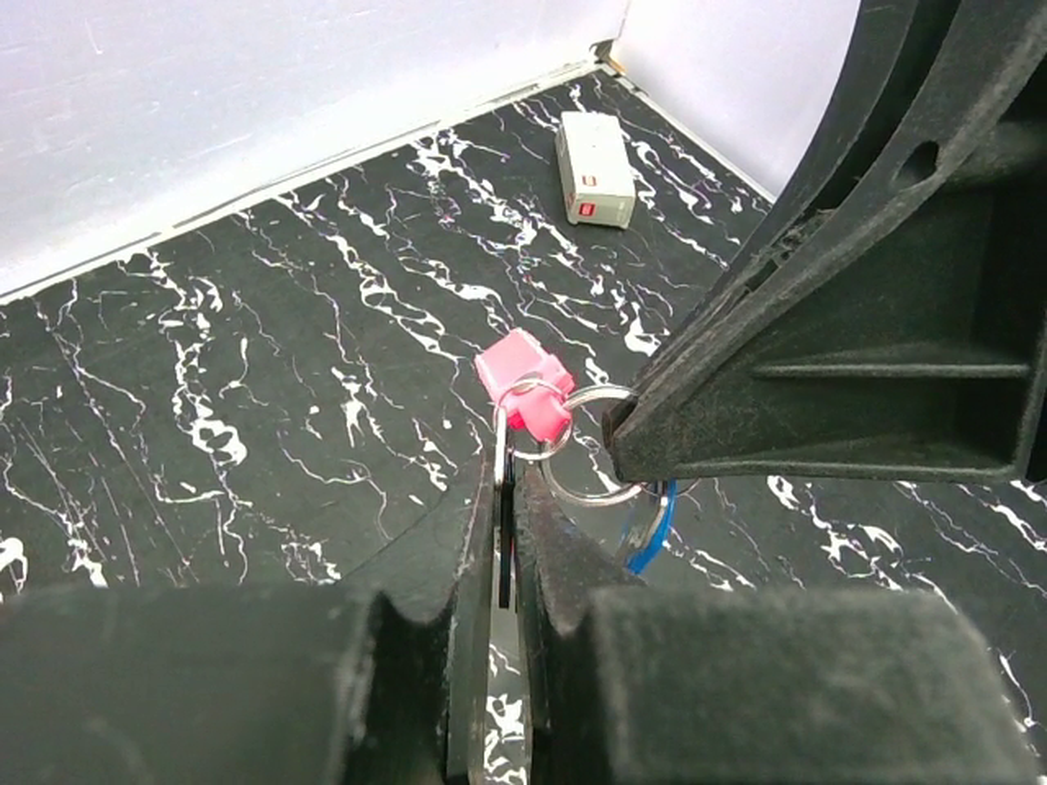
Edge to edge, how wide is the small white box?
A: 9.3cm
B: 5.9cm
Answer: B: 5.9cm
